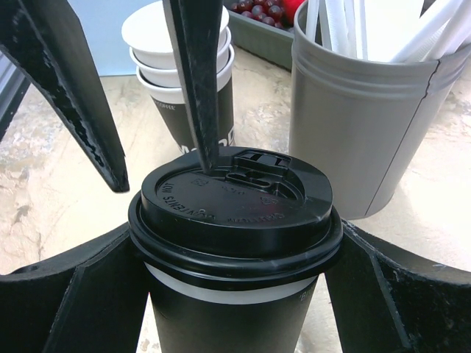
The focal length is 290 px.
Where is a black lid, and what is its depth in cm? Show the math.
Location: (262, 206)
Edges: (129, 213), (331, 207)
Size in the image = √((331 − 129)² + (213 − 207)²) = 202 px
Physical size ≈ 7.6 cm
Depth = focal length × physical size / size in the image = 290 × 7.6 / 202 = 10.9 cm
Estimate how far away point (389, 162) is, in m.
0.204
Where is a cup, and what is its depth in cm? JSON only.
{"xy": [234, 245], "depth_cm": 8.8}
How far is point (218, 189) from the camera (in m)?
0.120
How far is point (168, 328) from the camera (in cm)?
11.7
